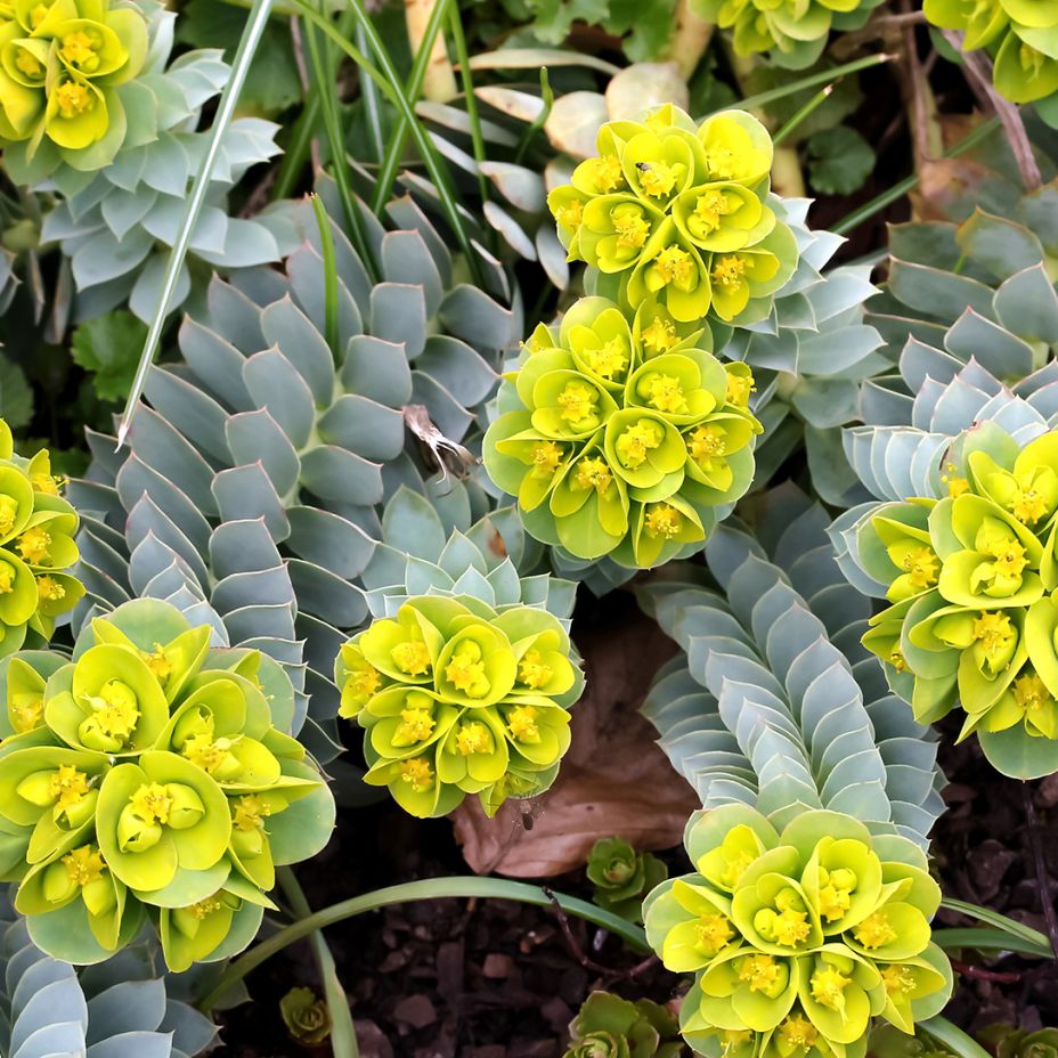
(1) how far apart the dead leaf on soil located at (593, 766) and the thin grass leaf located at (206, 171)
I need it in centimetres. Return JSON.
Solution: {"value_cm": 16}
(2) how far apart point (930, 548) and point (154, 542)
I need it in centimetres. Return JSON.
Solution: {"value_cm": 15}
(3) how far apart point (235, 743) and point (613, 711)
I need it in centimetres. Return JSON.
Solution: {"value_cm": 13}
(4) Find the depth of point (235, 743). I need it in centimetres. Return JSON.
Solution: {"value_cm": 34}
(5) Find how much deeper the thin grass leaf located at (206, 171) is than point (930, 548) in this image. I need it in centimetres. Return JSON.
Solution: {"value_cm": 6}
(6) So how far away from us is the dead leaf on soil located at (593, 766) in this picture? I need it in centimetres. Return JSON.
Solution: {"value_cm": 45}
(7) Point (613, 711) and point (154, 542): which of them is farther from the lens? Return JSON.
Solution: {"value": "point (613, 711)"}
